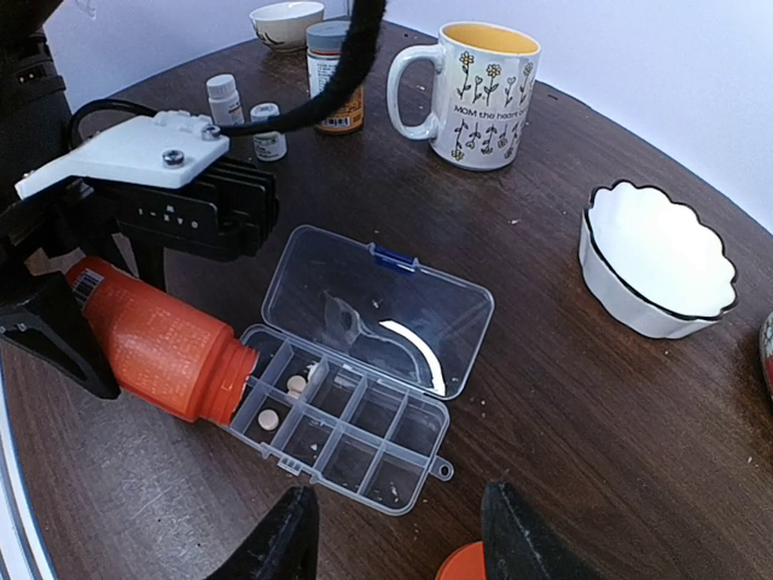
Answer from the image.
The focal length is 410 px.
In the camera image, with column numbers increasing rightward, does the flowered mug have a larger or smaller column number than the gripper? larger
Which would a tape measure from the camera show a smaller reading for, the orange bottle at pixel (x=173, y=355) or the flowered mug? the orange bottle
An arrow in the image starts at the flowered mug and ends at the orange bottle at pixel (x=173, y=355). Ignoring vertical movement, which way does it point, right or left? left
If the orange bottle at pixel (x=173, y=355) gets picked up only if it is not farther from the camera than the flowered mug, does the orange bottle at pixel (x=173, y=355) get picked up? yes
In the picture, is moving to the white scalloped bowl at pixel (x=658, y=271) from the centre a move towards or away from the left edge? away from
